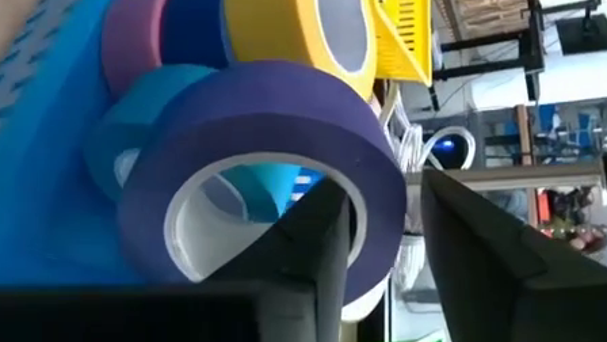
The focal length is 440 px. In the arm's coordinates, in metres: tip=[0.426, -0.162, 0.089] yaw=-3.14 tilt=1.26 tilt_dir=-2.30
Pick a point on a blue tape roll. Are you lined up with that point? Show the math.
Blue tape roll: at (263, 182)
Where the gripper would land if lowered vertically: (138, 214)
Gap right in the picture: about -0.016 m (measured parallel to the ground, though from here the point appears right of the landing spot)
Gap up in the picture: about -0.001 m
Picture right, in the arm's axes = (cos(yaw), sin(yaw)) = (cos(-3.14), sin(-3.14)) = (-1.000, -0.002)
Picture up, in the arm's axes = (-sin(yaw), cos(yaw)) = (0.002, -1.000)
Move = gap right * picture right + gap up * picture up = -0.016 * (-1.000, -0.002) + (-0.001) * (0.002, -1.000) = (0.016, 0.001) m
Goal = tip + move = (0.426, -0.162) + (0.016, 0.001) = (0.442, -0.161) m
Distance to move = sqrt(0.016^2 + 0.001^2) = 0.016 m
Lined up (within 0.02 m)? 0.016 < 0.02, so yes
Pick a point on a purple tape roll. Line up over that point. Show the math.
Purple tape roll: at (275, 111)
Where the gripper would land if lowered vertically: (138, 214)
Gap right in the picture: about -0.036 m (measured parallel to the ground, though from here the point appears right of the landing spot)
Gap up in the picture: about 0.007 m
Picture right, in the arm's axes = (cos(yaw), sin(yaw)) = (cos(-3.14), sin(-3.14)) = (-1.000, -0.002)
Picture up, in the arm's axes = (-sin(yaw), cos(yaw)) = (0.002, -1.000)
Move = gap right * picture right + gap up * picture up = -0.036 * (-1.000, -0.002) + 0.007 * (0.002, -1.000) = (0.036, -0.007) m
Goal = tip + move = (0.426, -0.162) + (0.036, -0.007) = (0.462, -0.169) m
Distance to move = sqrt(0.036^2 + (-0.007)^2) = 0.037 m
Lined up to begin with (within 0.02 m)? 0.037 >= 0.02, so no
